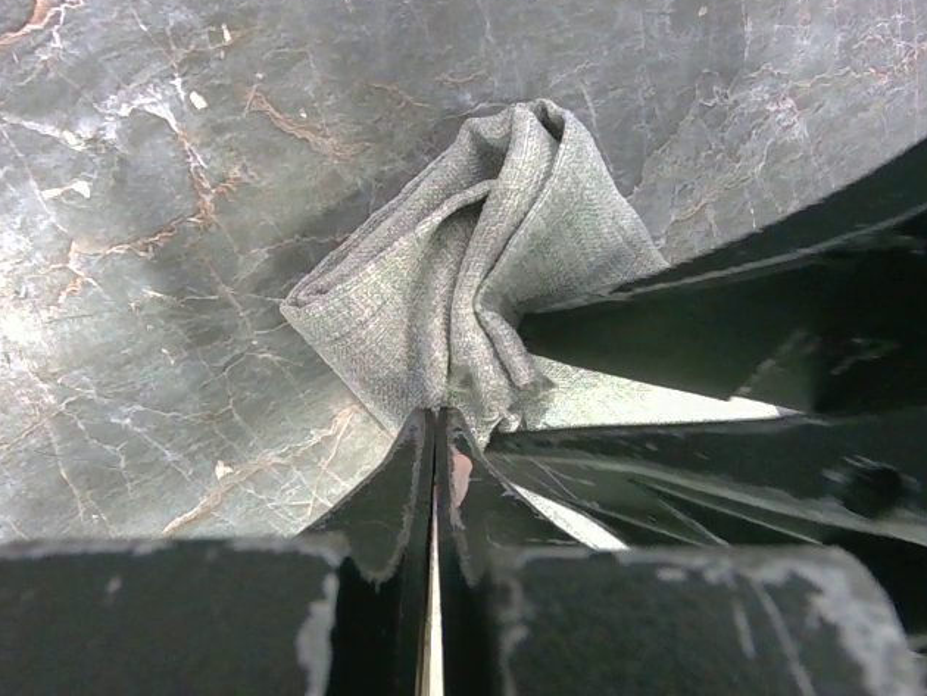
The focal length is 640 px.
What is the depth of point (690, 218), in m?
0.206
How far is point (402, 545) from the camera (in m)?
0.076
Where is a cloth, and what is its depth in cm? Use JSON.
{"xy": [509, 233], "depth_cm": 14.8}
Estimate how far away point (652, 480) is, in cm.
12.1
